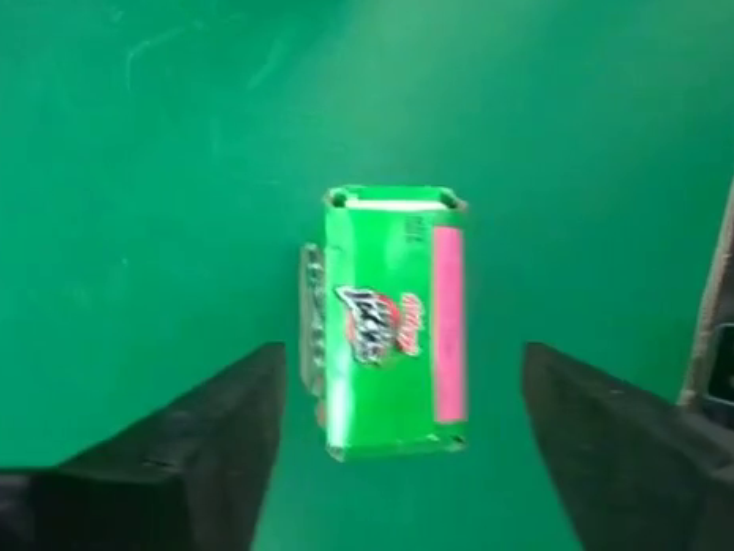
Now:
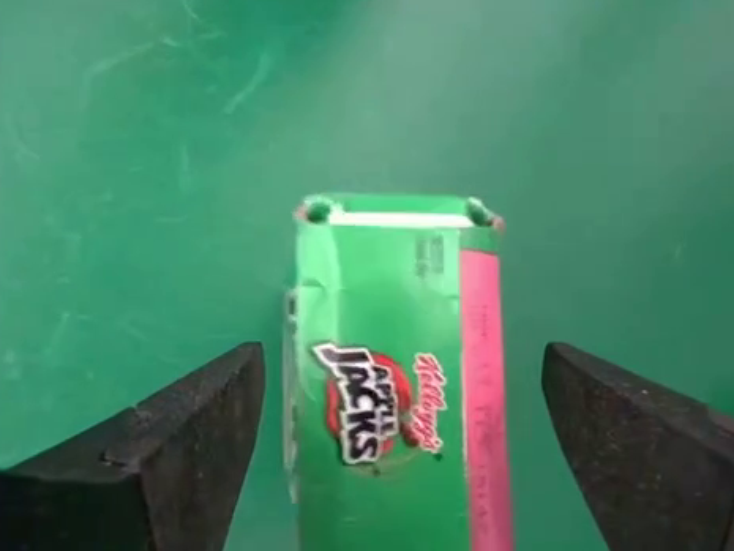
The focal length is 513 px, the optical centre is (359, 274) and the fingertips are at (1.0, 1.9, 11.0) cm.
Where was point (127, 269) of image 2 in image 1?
[168, 220]
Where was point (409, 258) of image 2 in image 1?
[401, 231]
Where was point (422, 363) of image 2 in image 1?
[407, 300]
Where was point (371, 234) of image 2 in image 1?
[376, 215]
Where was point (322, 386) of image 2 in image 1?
[342, 313]
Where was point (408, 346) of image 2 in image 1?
[398, 288]
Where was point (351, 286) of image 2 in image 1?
[362, 250]
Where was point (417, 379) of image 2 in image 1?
[404, 310]
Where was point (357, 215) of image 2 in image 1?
[366, 202]
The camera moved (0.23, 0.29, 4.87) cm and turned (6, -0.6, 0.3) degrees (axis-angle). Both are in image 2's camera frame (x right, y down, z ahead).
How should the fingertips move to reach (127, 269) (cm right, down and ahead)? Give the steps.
Same point in image 1: (168, 220)
Lens distortion: small
With the camera's turn undone = (168, 220) rotated by (-6, 0.6, -0.3) degrees = (175, 275)
Disparity in x = 175 - 127 = 48 px
Pixels from centre = 175 - 359 = -184 px
Depth = (focal length · move right - pixels from centre · move ahead) / disparity = (513 · 0.23 - (-184) · 4.87) / 48 = (117.99 - (-896.08)) / 48 = 1014.07 / 48 = 21.1 cm
Right of the camera = (x - centre x) · depth / focal length = (127 - 359) · 21.1 / 513 = -9.5 cm
Down from the camera = (y - centre y) · depth / focal length = (269 - 274) · 21.1 / 513 = -0.2 cm
From the fingertips = (right, down, depth) - fingertips = (-9.5, -0.2, 21.1) - (1.0, 1.9, 11.0) = (-10.5, -2.1, 10.1) cm
Between the fingers? no
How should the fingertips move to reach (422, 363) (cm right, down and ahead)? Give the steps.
Same point in image 1: (407, 300)
Lens distortion: small
With the camera's turn undone = (407, 300) rotated by (-6, 0.6, -0.3) degrees = (413, 354)
Disparity in x = 413 - 422 = -9 px, too small to triangulate
Estimated depth ≈ 9.0 cm
Right of the camera = (x - centre x) · depth / focal length = (422 - 359) · 9.0 / 513 = 1.1 cm
Down from the camera = (y - centre y) · depth / focal length = (363 - 274) · 9.0 / 513 = 1.6 cm
From the fingertips = (right, down, depth) - fingertips = (1.1, 1.6, 9.0) - (1.0, 1.9, 11.0) = (0.1, -0.3, -2.0) cm
Between the fingers? yes
